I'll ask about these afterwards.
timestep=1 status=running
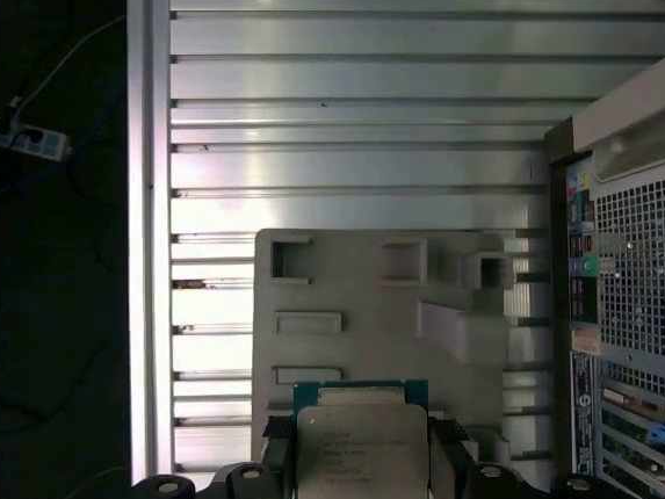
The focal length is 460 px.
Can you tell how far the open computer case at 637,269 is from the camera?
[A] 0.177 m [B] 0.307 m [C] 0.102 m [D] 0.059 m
B
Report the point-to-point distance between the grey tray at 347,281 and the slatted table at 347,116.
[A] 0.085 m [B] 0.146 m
B
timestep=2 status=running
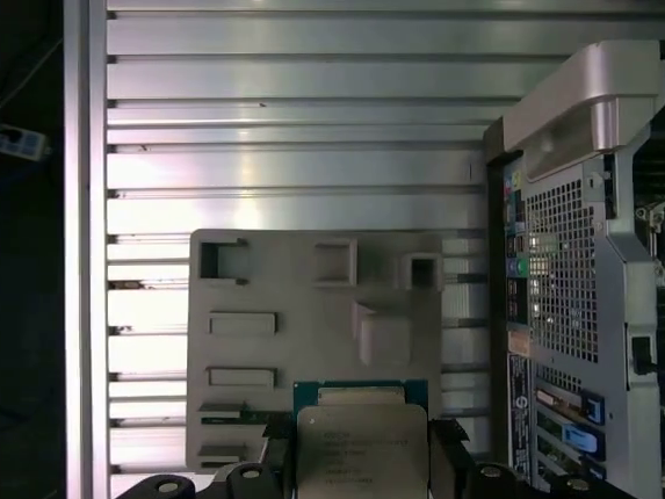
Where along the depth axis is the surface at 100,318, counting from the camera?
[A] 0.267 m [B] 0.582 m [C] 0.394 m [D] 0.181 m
C
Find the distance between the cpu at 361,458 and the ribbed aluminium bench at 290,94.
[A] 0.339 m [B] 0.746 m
A
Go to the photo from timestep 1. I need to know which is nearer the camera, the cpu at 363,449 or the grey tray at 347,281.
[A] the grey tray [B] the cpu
B
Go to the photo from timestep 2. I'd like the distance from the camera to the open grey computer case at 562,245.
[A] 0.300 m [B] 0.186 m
A
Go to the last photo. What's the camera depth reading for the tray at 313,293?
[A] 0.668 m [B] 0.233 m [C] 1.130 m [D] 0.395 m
D
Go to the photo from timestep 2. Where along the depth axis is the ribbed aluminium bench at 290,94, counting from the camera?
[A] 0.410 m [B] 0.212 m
A
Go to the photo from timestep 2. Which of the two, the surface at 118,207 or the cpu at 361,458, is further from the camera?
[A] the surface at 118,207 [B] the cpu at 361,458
A
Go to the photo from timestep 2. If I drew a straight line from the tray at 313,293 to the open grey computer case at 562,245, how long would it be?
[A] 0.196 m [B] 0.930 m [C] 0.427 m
A
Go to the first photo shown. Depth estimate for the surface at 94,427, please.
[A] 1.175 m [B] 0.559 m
A
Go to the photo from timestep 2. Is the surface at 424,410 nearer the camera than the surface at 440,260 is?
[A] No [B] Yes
B
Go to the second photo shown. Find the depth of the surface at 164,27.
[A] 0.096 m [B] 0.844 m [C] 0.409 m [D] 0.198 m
C
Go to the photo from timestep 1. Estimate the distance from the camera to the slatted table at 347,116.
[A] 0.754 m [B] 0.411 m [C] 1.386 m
B
